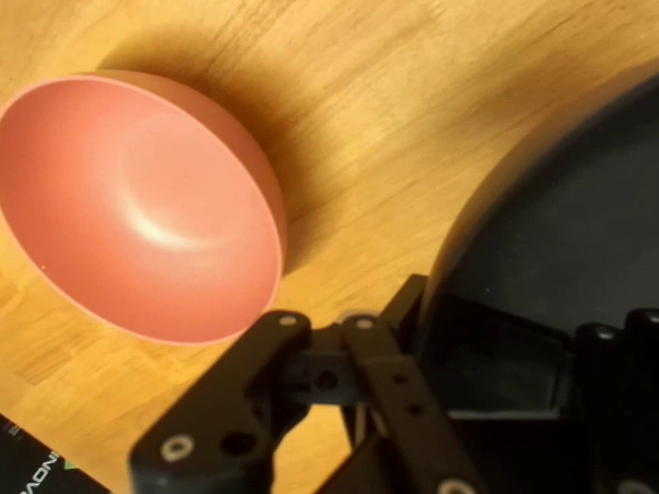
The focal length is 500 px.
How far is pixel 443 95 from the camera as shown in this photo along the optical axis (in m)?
0.27

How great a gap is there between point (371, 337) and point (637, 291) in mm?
104

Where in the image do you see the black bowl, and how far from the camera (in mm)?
(648, 213), 153 mm

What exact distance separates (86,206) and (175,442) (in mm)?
274

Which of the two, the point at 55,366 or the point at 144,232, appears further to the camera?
the point at 55,366

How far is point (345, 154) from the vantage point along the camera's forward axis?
0.979 ft

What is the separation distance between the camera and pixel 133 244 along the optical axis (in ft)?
1.14

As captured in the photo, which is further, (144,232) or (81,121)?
(144,232)

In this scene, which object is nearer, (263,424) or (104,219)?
(263,424)

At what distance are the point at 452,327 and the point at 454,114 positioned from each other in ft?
0.54

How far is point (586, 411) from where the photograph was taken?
89mm

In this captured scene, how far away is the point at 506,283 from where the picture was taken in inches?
6.52

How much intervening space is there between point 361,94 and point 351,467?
22.7 centimetres

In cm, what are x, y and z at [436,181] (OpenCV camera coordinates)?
(6.3, -3.8, 29.5)

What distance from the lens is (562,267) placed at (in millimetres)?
165

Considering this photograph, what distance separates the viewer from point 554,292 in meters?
0.17

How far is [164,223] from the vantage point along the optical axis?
35.0cm

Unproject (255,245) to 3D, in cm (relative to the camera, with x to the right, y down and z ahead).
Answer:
(-4.8, -0.1, 33.0)
